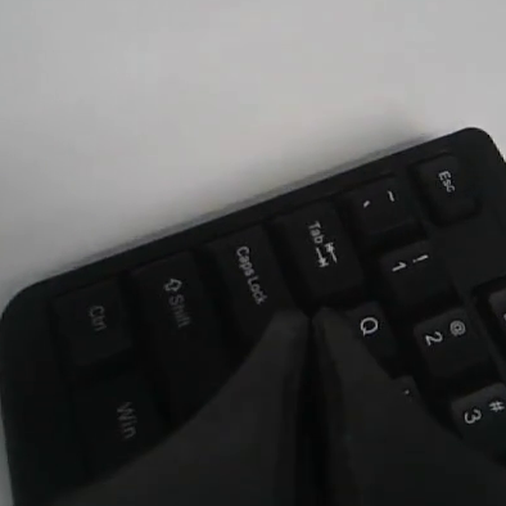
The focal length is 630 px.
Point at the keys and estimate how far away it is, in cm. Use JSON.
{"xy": [442, 342], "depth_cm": 15.1}
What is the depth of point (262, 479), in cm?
6.1
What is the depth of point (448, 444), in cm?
7.1
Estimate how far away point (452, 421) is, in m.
0.144
